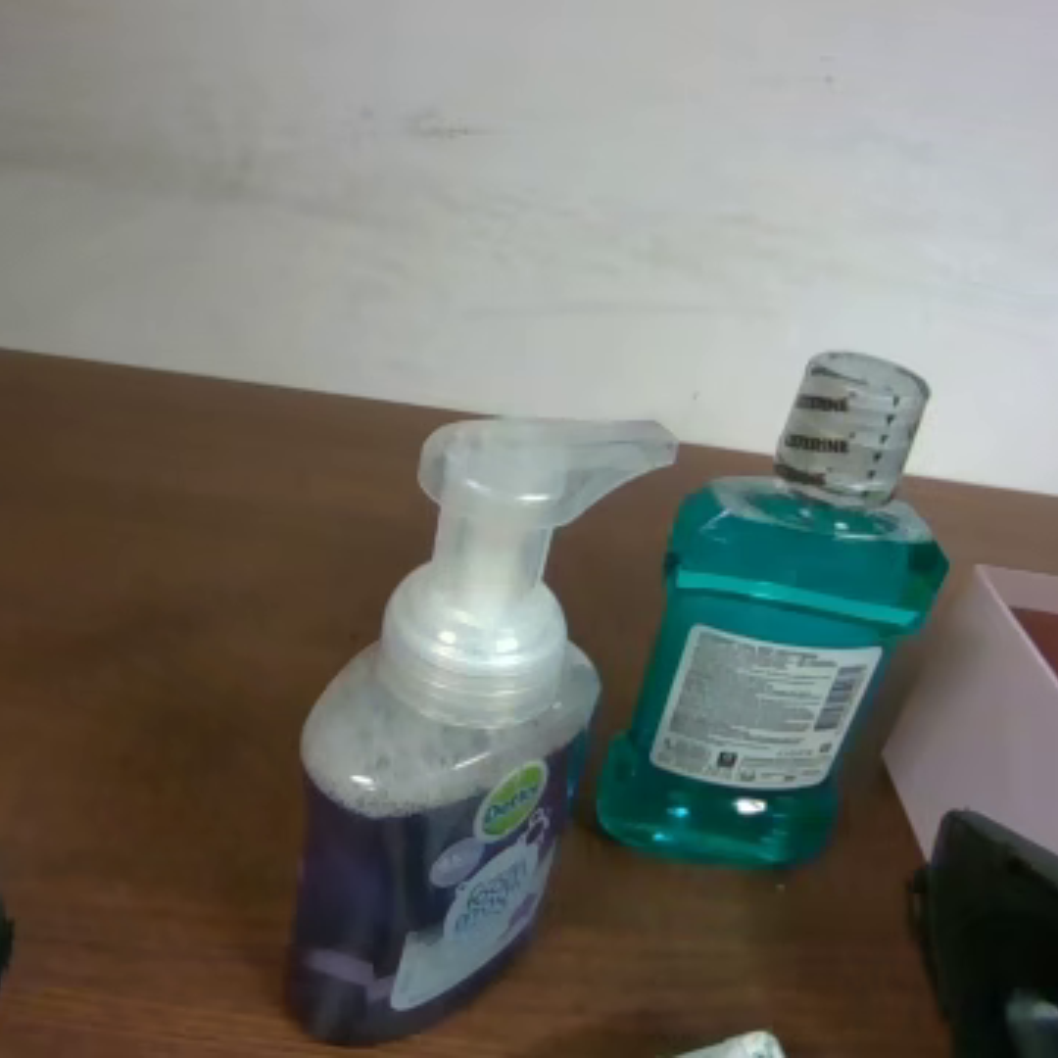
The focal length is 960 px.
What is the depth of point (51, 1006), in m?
0.250
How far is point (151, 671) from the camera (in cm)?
37.1
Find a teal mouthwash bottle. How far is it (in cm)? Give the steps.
Position in the image: (803, 568)
Opposite edges: (666, 562), (886, 660)
Size in the image = √((886 - 666)² + (660 - 562)²) = 241 px
Physical size ≈ 7.1 cm
Depth = focal length × physical size / size in the image = 960 × 7.1 / 241 = 28.3 cm
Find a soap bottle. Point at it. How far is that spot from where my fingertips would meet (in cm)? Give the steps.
Where the fingertips would meet: at (459, 870), depth ≈ 9.5 cm
Soap bottle: at (451, 718), depth ≈ 20.5 cm
Forward = object depth - fingertip depth = 20.5 - 9.5 = 11.0 cm
Right of the fingertips ≈ -0.3 cm
Down from the fingertips ≈ 0.6 cm
Straight-line distance = √(forward² + right² + down²) = √(11.0² + (-0.3)² + 0.6²) = 11.0 cm
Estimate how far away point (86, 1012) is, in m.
0.250
